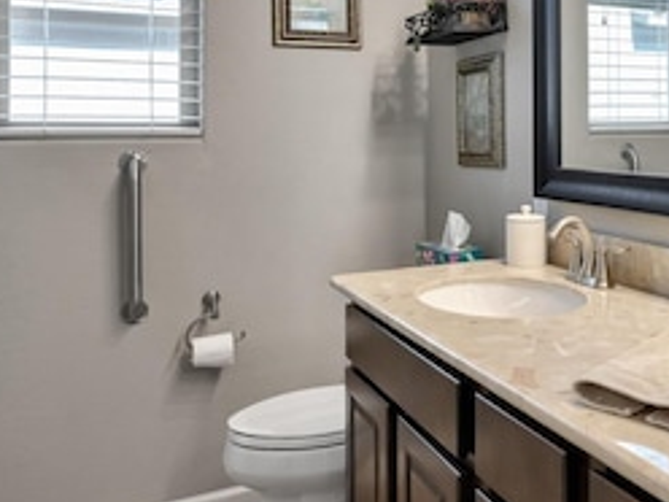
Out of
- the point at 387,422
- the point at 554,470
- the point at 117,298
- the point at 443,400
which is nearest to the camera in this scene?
the point at 554,470

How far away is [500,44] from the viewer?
210cm

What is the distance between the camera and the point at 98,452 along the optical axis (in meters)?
2.54

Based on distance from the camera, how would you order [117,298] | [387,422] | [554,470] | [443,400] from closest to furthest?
[554,470], [443,400], [387,422], [117,298]

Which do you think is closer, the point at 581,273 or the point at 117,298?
the point at 581,273

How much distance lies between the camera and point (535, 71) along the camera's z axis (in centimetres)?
190

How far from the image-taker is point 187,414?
8.50ft

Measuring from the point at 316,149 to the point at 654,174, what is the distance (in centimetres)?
131

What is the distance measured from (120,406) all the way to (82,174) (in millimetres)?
710

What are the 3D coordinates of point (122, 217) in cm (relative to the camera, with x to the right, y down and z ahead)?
(-60, -12, 245)

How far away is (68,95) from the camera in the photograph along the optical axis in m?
2.38

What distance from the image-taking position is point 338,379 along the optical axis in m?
2.71

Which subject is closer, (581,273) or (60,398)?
(581,273)

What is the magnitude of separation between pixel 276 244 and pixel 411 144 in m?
0.58

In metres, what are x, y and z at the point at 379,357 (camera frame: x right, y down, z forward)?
(0.11, 0.22, 1.59)

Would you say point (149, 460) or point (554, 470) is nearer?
point (554, 470)

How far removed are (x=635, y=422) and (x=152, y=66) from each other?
195 cm

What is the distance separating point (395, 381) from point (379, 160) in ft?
4.21

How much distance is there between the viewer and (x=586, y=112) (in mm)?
1754

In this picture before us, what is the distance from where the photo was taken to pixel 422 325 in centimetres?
139

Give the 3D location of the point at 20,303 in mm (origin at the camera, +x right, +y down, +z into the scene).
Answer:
(-844, 127, 2421)

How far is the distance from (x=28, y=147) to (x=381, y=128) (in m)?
1.05

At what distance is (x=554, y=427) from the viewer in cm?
94
